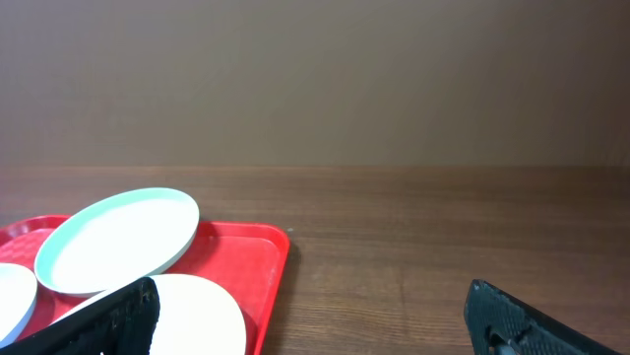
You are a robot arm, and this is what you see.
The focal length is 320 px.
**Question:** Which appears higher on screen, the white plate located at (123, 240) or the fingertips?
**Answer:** The white plate located at (123, 240).

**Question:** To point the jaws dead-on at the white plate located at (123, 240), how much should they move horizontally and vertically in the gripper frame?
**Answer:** Left: 25.0 centimeters and down: 17.8 centimeters.

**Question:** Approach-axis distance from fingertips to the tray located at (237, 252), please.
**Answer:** Around 24.7 centimeters.

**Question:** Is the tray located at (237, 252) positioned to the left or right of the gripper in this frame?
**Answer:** Left.

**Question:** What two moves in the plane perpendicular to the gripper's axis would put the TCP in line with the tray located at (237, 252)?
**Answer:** Left: 9.4 centimeters and down: 17.8 centimeters.

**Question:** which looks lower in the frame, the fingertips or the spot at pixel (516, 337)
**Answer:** The spot at pixel (516, 337).

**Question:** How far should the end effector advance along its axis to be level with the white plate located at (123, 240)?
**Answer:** Around 27.1 centimeters.

